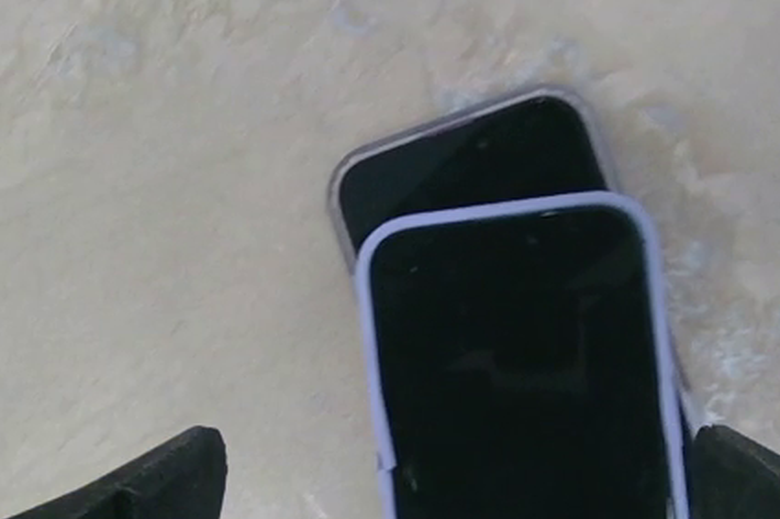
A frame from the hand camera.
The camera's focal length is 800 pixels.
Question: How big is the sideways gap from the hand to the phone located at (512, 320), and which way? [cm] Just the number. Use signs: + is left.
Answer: -1.3

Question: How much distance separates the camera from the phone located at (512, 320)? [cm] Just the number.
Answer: 20.1

